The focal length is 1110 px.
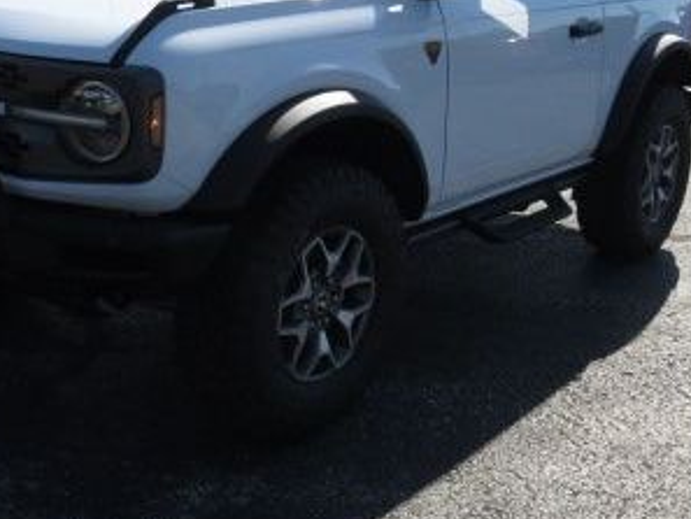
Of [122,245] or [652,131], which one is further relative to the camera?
[652,131]

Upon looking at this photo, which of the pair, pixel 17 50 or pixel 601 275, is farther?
pixel 601 275

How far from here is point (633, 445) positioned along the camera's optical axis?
3880 mm

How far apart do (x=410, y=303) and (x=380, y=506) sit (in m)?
1.85

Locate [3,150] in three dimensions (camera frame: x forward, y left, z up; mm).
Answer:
(3222, 1016, 321)

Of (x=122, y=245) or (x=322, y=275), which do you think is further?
(x=322, y=275)

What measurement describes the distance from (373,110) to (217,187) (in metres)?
0.70

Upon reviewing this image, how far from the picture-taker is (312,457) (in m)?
3.67

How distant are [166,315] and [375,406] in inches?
49.3

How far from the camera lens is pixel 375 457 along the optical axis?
145 inches

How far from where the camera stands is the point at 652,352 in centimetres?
472

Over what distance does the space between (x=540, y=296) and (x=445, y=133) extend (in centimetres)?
148

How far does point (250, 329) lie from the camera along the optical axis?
3.35 meters

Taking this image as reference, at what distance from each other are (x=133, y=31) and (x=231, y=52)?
0.31 metres

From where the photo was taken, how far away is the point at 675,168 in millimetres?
6128

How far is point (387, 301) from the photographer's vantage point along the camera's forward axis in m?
3.92

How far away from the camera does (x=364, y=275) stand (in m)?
3.83

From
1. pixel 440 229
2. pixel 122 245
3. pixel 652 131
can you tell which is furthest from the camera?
pixel 652 131

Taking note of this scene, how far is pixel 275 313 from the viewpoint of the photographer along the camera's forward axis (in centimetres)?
342

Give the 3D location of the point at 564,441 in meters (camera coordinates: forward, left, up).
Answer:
(3.88, -0.72, -0.60)

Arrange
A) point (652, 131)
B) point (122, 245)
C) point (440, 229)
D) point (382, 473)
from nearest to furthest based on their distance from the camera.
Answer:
point (122, 245), point (382, 473), point (440, 229), point (652, 131)

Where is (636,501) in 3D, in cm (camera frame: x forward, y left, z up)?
(349, -85, -71)

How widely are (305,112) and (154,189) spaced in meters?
0.55
